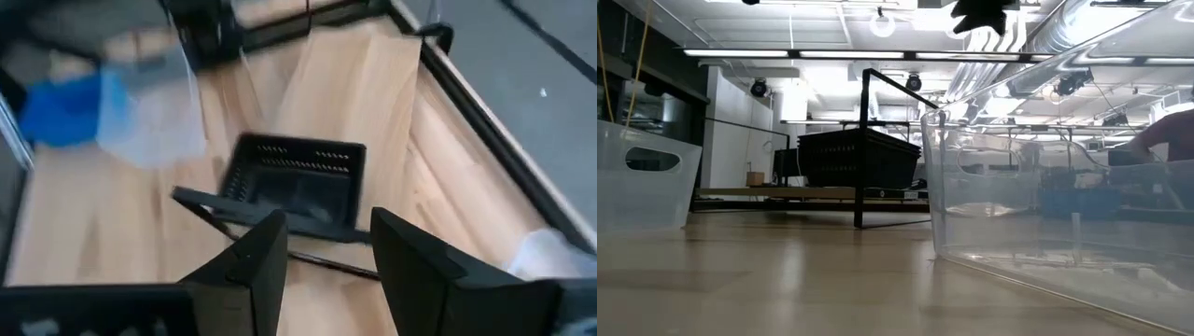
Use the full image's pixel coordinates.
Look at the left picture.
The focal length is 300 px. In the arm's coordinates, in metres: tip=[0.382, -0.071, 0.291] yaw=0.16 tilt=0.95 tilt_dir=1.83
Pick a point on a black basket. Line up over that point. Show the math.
Black basket: pixel (296, 180)
Where the gripper would land: (347, 321)
Offset right in the image ≈ -0.052 m
Offset up in the image ≈ 0.157 m
Image right, in the arm's axes = (cos(yaw), sin(yaw)) = (cos(0.16), sin(0.16)) = (0.987, 0.159)
Image up, in the arm's axes = (-sin(yaw), cos(yaw)) = (-0.159, 0.987)
Move = offset right * image right + offset up * image up = -0.052 * (0.987, 0.159) + 0.157 * (-0.159, 0.987) = (-0.076, 0.147) m
Goal = tip + move = (0.382, -0.071) + (-0.076, 0.147) = (0.306, 0.076) m
Length of the move = sqrt((-0.076)^2 + 0.147^2) = 0.165 m
Already lined up (within 0.02 m)? 0.165 >= 0.02, so no
